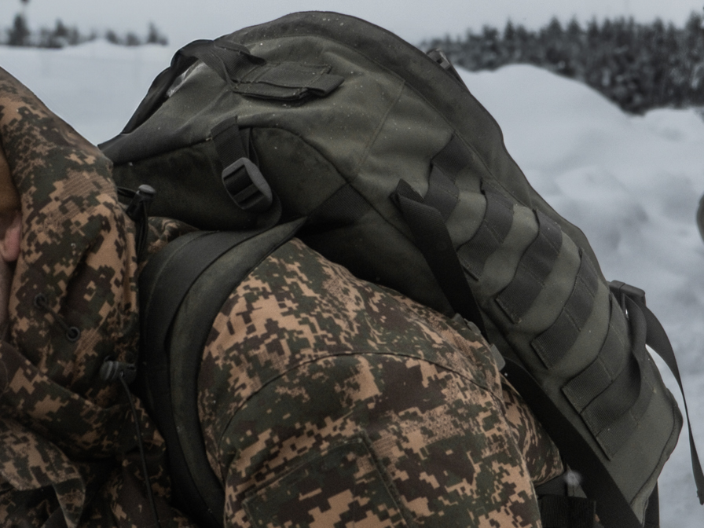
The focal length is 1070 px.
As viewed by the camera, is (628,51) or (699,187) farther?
(699,187)

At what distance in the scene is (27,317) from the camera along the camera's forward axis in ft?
4.39

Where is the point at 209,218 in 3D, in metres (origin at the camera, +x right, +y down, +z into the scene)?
(-0.18, -0.06, 1.50)

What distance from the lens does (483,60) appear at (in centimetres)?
418

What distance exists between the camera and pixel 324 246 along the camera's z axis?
1434mm

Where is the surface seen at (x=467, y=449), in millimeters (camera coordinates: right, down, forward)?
(133, 208, 1230)

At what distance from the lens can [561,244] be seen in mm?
1502

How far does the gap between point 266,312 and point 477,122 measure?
510 millimetres

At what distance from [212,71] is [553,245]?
1.80ft

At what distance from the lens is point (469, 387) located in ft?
4.18

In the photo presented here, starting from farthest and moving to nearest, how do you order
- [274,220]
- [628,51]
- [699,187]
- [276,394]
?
[699,187] > [628,51] > [274,220] > [276,394]

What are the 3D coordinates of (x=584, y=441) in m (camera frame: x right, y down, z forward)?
(0.34, 0.26, 1.55)

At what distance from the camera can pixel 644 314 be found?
180cm

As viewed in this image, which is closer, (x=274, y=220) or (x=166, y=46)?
(x=274, y=220)

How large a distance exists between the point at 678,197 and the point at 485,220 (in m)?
4.95

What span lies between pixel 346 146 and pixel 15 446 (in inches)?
20.4

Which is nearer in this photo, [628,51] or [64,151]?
[64,151]

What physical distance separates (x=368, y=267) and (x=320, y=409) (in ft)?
0.90

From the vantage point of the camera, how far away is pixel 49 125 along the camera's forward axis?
55.7 inches

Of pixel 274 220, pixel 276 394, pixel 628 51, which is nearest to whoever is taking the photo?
pixel 276 394

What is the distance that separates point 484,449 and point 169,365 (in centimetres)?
38

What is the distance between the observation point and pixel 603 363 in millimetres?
1537

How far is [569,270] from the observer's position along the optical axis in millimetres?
1491
